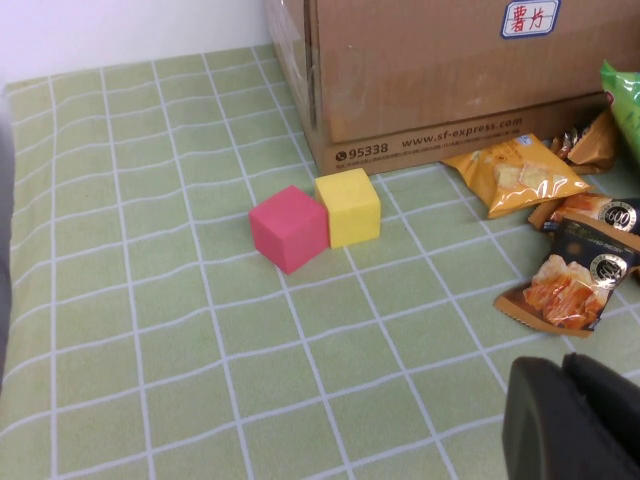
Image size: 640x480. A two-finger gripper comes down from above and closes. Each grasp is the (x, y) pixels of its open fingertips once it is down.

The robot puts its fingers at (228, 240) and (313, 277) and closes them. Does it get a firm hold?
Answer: Yes

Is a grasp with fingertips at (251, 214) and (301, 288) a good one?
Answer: Yes

